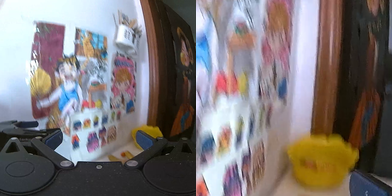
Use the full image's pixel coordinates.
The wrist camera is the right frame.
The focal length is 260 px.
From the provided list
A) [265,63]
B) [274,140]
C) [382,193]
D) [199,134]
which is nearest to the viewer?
[382,193]

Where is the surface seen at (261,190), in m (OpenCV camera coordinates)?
(-0.078, 0.230, 0.597)

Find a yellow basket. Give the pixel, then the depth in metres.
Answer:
(320, 161), 0.825 metres

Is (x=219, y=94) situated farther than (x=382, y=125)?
No

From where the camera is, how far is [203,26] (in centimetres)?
30.9

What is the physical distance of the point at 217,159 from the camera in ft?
1.23

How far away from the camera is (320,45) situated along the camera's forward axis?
0.81 metres

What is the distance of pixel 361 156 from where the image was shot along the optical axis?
145.8 centimetres

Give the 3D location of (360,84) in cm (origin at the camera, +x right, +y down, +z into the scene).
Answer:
(32.1, -6.7, 119.2)

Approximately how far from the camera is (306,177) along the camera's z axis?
695mm

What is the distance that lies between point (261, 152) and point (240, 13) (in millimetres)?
322

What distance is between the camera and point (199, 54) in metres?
0.31

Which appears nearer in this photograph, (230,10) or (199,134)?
(199,134)

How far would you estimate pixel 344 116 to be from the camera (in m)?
1.08

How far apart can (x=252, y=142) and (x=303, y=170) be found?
227mm

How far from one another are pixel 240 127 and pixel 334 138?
1.520 ft

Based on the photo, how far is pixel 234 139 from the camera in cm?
42.5

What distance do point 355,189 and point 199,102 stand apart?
255 mm
